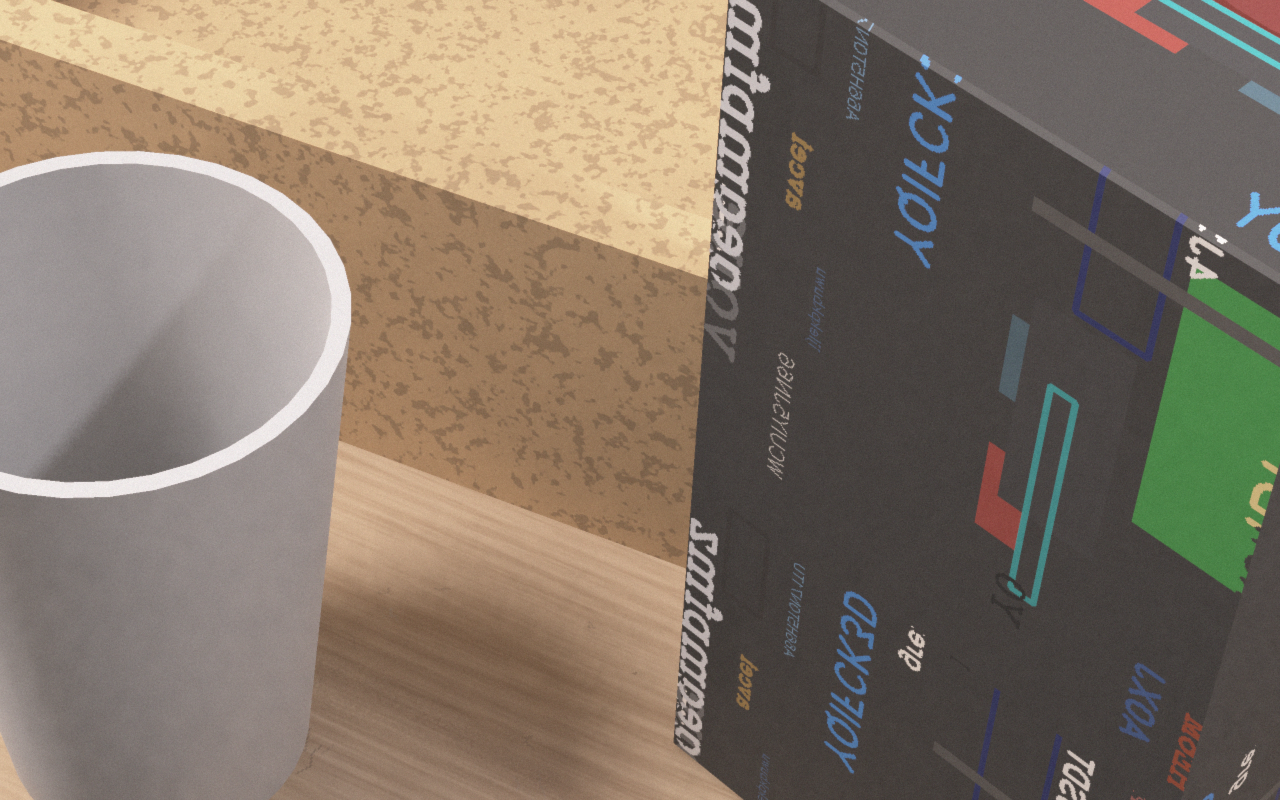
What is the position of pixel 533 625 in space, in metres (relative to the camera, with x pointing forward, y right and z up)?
(0.520, -0.020, -0.041)

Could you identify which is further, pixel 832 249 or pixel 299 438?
pixel 299 438

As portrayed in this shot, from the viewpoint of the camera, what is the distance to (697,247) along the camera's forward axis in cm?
48.2

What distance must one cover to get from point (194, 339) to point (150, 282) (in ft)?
0.04

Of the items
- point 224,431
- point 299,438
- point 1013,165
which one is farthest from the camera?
point 224,431

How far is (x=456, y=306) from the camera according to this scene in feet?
1.67

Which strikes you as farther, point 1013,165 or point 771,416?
point 771,416

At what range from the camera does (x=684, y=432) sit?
505 mm

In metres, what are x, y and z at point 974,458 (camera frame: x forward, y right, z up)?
(0.395, 0.047, -0.008)

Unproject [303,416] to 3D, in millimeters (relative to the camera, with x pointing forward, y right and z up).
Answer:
(416, -50, -2)

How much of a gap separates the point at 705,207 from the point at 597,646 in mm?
119

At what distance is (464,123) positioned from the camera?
2.010 feet

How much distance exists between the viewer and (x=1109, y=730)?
40.4 cm

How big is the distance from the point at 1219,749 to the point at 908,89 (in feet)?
0.35

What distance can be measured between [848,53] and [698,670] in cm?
14.5

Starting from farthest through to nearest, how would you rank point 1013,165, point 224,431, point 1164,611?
point 224,431
point 1164,611
point 1013,165

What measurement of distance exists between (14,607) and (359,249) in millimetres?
109

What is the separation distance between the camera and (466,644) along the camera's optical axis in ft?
1.69

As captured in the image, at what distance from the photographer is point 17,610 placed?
16.91 inches

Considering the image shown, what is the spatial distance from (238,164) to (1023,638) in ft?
0.59

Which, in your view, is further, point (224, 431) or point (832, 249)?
point (224, 431)

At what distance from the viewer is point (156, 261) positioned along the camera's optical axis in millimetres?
465

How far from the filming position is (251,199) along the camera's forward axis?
449 mm
